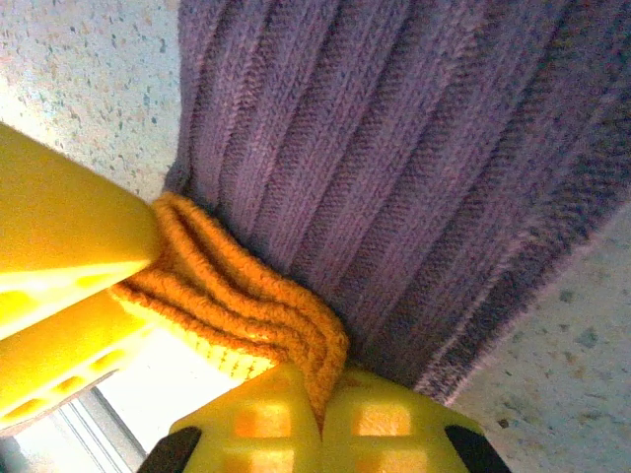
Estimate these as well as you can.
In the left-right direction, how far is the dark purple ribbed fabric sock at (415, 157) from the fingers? About 0.6 inches right, I think.
